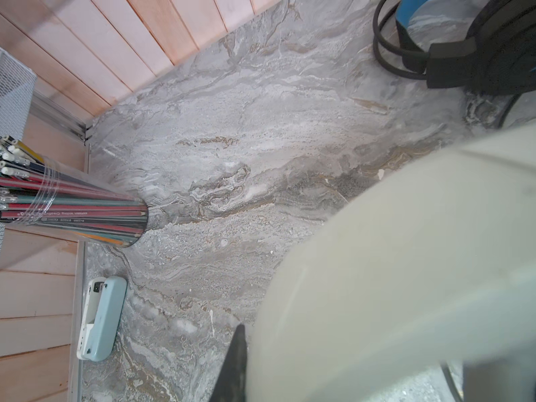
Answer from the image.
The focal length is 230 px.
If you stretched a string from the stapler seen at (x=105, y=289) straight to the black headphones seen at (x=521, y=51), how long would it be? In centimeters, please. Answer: 52.8 centimeters
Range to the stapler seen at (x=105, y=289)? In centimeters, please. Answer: 32.9 centimeters
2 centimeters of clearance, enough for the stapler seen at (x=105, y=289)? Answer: no
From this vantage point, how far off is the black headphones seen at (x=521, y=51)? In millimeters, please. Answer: 198 millimeters
